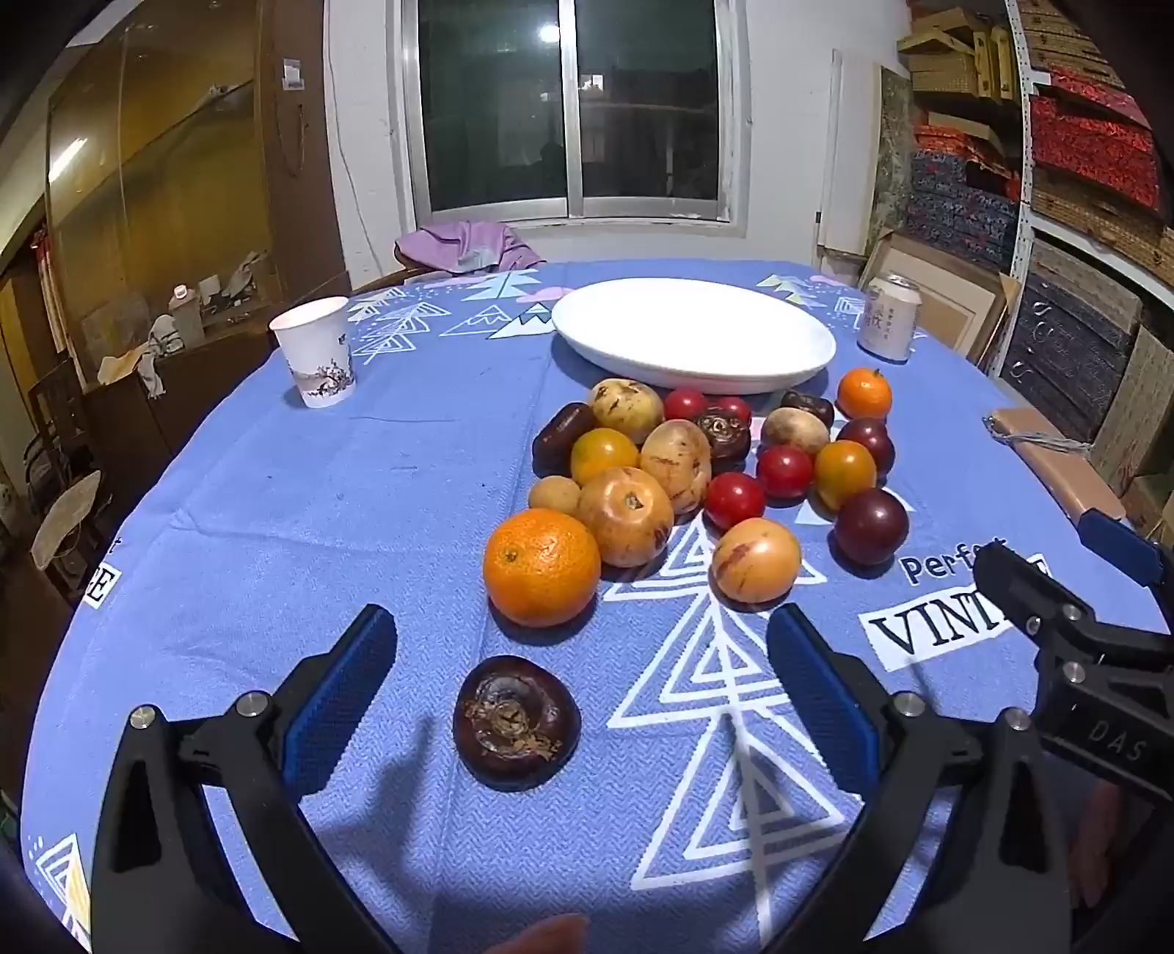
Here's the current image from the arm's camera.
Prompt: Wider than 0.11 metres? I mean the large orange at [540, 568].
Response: no

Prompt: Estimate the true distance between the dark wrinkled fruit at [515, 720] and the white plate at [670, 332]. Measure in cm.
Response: Best guess: 37.3 centimetres.

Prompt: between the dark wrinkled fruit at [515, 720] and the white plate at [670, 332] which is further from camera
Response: The white plate, I'd say.

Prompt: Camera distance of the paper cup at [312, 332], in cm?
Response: The depth is 29.9 centimetres.

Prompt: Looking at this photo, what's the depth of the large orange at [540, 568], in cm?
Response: 15.9 centimetres.

